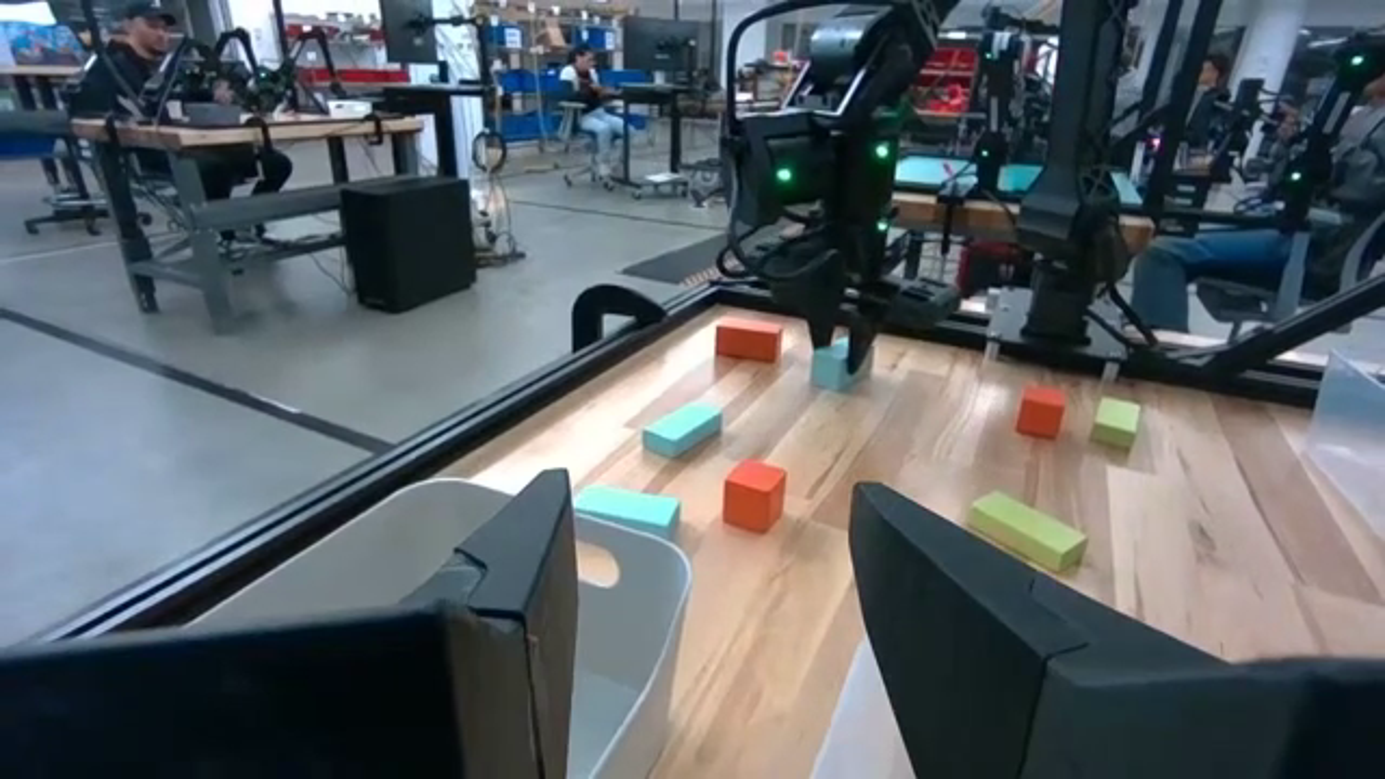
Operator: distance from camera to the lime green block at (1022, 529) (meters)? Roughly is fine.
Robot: 0.41 m
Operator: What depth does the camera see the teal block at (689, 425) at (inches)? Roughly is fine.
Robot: 20 in
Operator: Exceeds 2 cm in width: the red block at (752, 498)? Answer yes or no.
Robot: yes
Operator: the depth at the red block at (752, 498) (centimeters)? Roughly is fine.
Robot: 41 cm
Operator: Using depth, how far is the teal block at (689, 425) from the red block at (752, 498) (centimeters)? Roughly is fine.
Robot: 11 cm
